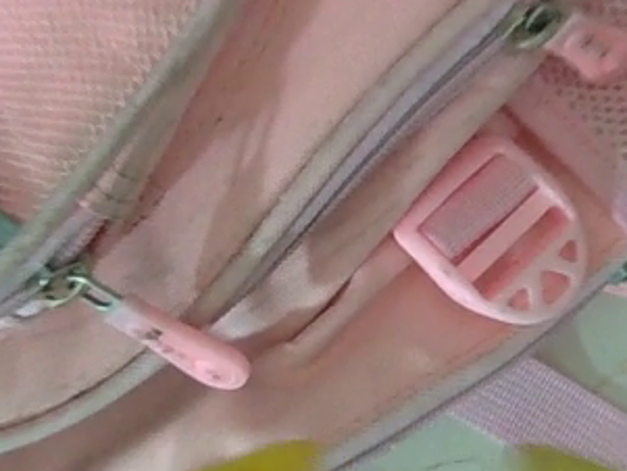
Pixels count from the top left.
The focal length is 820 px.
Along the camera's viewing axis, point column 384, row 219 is 7 in out.
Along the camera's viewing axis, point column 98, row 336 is 7 in out.
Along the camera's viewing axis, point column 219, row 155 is 7 in out.
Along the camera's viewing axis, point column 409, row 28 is 6 in out.
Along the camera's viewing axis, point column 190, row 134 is 7 in out.
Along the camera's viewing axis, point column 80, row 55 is 6 in out.
